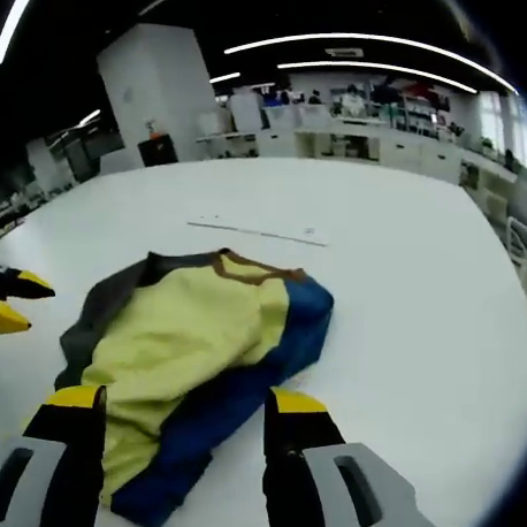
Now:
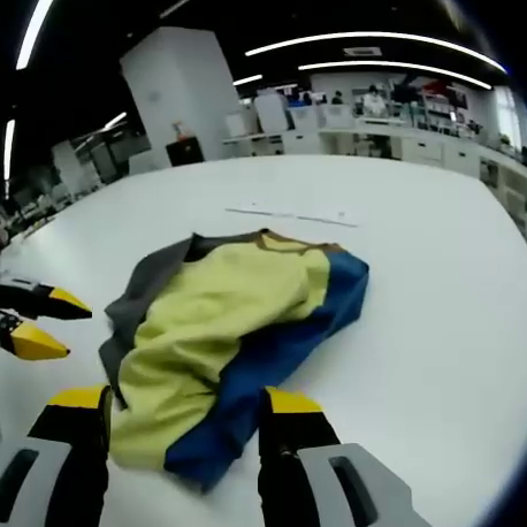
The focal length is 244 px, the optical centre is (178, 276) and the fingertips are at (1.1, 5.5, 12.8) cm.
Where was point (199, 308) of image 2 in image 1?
[146, 352]
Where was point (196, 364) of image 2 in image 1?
[135, 420]
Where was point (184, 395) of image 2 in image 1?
[128, 443]
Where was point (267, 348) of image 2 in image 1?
[214, 399]
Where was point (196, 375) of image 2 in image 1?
[138, 428]
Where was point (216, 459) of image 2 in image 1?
[158, 506]
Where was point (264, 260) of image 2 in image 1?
[218, 292]
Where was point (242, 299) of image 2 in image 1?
[190, 342]
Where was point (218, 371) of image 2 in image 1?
[158, 425]
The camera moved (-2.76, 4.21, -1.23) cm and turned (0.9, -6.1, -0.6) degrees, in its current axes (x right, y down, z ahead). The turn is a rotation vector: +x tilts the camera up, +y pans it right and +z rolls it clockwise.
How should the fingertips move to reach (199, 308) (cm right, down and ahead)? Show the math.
Match in image 1: (146, 352)
Lens distortion: small
Without the rotation = (146, 352) rotated by (-0.9, 6.1, 0.6) degrees = (171, 355)
Disparity in y = 355 - 308 = 47 px
Pixels from centre = 355 - 276 = 79 px
Depth = (focal length * move down - pixels from centre * move ahead) / disparity = (244 * 4.21 - 79 * (-1.23)) / 47 = (1027.24 - (-97.17)) / 47 = 1124.41 / 47 = 23.9 cm
Right of the camera = (x - centre x) * depth / focal length = (199 - 178) * 23.9 / 244 = 2.1 cm
Down from the camera = (y - centre y) * depth / focal length = (308 - 276) * 23.9 / 244 = 3.1 cm
From the fingertips = (right, down, depth) - fingertips = (2.1, 3.1, 23.9) - (1.1, 5.5, 12.8) = (1.0, -2.4, 11.1) cm
Would the fingertips close on that exact spot? no
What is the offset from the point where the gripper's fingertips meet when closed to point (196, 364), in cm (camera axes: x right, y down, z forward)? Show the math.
Match in image 1: (135, 420)
Lens distortion: too large to triangulate
Depth ~ 16.4 cm
Right of the camera ~ 1.2 cm
Down from the camera ~ 6.1 cm
From the fingertips = (right, down, depth) - fingertips = (1.2, 6.1, 16.4) - (1.1, 5.5, 12.8) = (0.1, 0.6, 3.6) cm
Would the fingertips close on that exact spot? no
